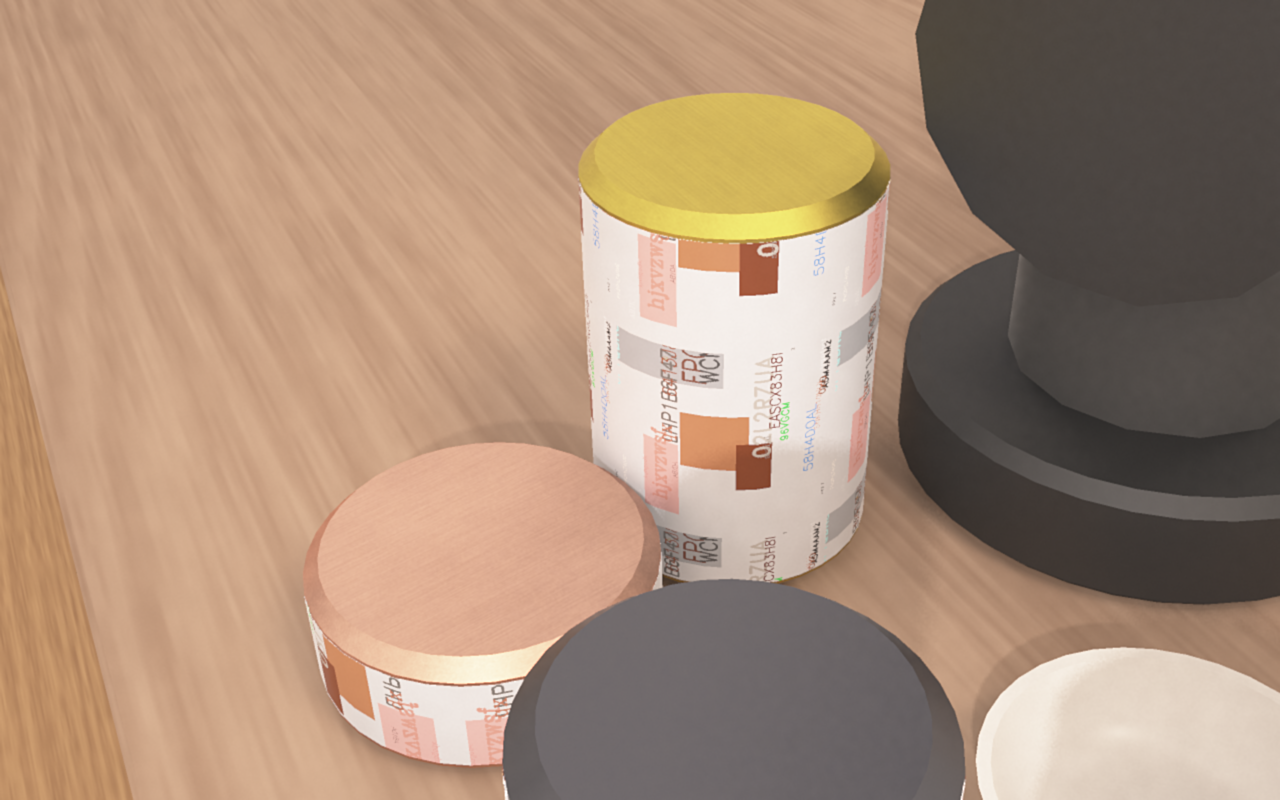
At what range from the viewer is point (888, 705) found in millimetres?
164

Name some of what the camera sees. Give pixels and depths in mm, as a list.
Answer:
- can (465, 588): 328 mm

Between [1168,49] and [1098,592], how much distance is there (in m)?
0.143

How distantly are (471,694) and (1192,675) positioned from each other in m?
0.161

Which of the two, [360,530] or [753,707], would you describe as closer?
[753,707]

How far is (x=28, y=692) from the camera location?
1314 mm

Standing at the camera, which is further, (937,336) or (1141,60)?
(937,336)

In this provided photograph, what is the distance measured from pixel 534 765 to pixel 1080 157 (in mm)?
221

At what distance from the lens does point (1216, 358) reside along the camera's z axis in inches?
13.91

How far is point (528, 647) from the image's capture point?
312 millimetres

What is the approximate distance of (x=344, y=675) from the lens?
1.063ft

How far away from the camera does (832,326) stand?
1.092 ft

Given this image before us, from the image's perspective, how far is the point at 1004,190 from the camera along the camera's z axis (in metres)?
0.342

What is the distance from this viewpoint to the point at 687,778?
15.6 centimetres

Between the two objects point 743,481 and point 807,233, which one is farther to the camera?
point 743,481

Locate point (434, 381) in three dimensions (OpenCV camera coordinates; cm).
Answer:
(-6.6, -0.6, 45.9)

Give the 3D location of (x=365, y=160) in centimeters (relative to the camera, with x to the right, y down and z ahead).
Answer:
(-11.3, -9.9, 59.3)

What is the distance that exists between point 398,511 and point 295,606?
0.048m
